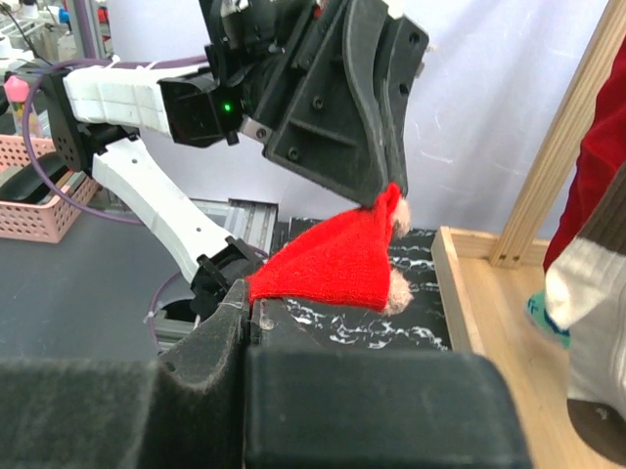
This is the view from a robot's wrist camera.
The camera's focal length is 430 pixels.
depth gap pixel x=136, y=240 vs pixel x=374, y=139 - 51.3 cm
camera proximity pixel x=2, y=130 vs pixel x=216, y=47 - Pixel x=216, y=47
3D dist pixel x=216, y=47 to pixel x=254, y=63 - 3.1 cm
